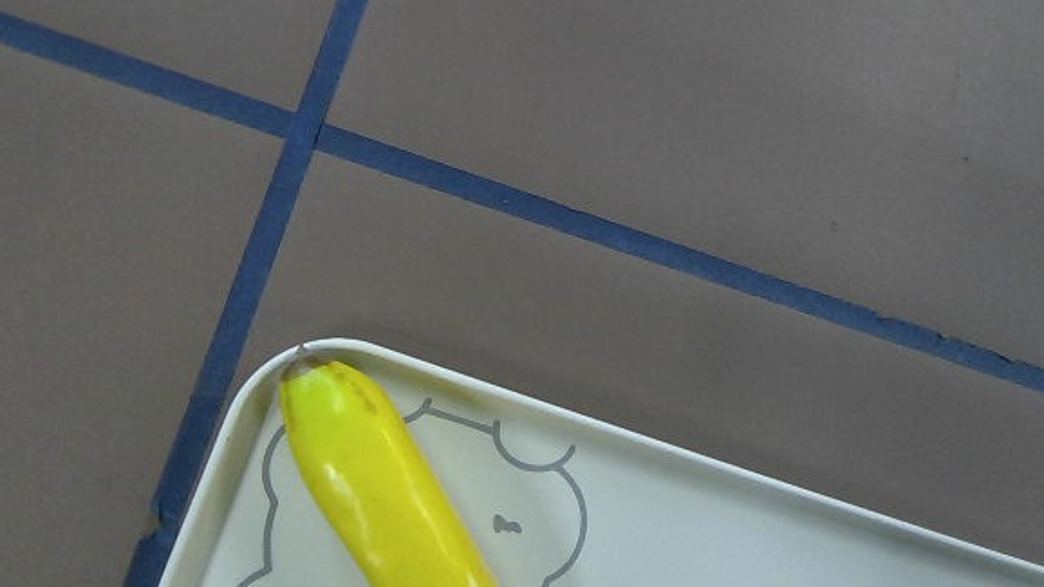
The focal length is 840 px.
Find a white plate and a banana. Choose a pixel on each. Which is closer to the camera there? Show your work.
White plate: pixel (636, 549), depth ≈ 30.6 cm
Banana: pixel (367, 474), depth ≈ 25.4 cm
Comparison: 25.4 < 30.6
Closer: banana
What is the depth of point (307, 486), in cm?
25.5
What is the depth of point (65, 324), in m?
0.268
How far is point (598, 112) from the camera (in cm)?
32.2
